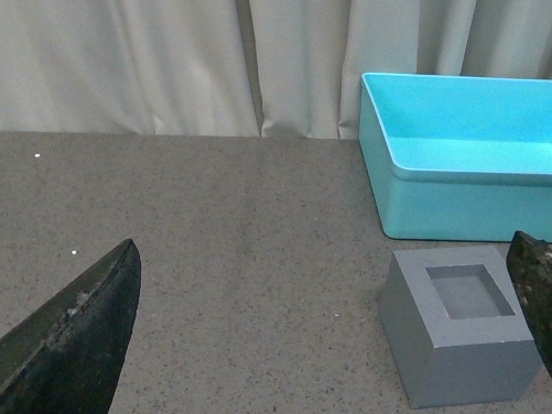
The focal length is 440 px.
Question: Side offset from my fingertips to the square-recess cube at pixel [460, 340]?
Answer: About 11.3 cm right, I think.

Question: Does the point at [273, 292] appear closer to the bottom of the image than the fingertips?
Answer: Yes.

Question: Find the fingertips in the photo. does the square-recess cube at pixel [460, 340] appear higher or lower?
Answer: In the photo, the square-recess cube at pixel [460, 340] appears lower than the fingertips.

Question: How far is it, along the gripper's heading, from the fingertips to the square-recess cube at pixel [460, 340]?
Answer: 11.7 cm more.

